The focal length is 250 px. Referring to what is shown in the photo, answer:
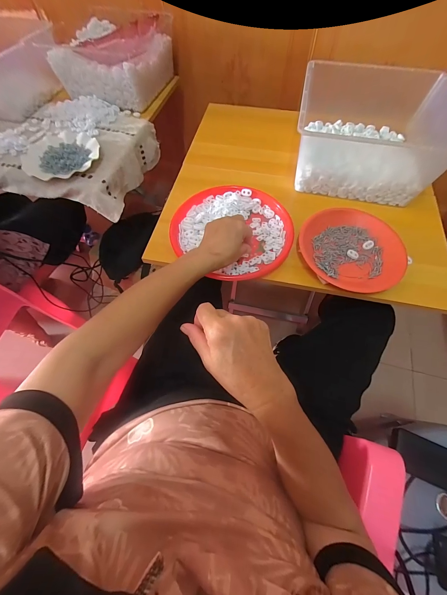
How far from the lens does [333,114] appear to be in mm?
749

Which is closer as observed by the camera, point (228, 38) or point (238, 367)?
point (238, 367)

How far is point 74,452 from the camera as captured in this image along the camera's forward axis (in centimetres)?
22.6

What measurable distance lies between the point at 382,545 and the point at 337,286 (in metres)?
0.358

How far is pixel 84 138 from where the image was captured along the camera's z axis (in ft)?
2.088

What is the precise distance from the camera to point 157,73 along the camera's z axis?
0.707 m

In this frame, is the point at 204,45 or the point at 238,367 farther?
the point at 204,45

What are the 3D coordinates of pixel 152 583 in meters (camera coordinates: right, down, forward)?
(-0.044, 0.181, 0.159)

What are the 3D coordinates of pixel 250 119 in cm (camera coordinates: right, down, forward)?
(7.5, -50.1, 70.8)

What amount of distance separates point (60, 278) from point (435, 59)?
1.421m

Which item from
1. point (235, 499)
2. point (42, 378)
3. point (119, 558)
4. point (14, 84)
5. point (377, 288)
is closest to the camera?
point (119, 558)

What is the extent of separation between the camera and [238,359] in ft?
0.836

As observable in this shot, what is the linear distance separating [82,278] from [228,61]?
815mm

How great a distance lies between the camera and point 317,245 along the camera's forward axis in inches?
19.65

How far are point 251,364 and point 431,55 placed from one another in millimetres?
962

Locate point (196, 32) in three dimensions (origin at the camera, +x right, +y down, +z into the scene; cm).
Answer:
(-7.9, -76.6, 72.8)

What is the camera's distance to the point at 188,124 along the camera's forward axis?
3.169 ft

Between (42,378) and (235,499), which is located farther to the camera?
(235,499)

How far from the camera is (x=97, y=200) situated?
0.594 meters

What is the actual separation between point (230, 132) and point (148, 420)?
743 mm

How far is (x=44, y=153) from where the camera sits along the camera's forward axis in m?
0.614

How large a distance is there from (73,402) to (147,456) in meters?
0.113

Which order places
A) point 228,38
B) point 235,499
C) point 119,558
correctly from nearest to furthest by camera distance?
point 119,558
point 235,499
point 228,38
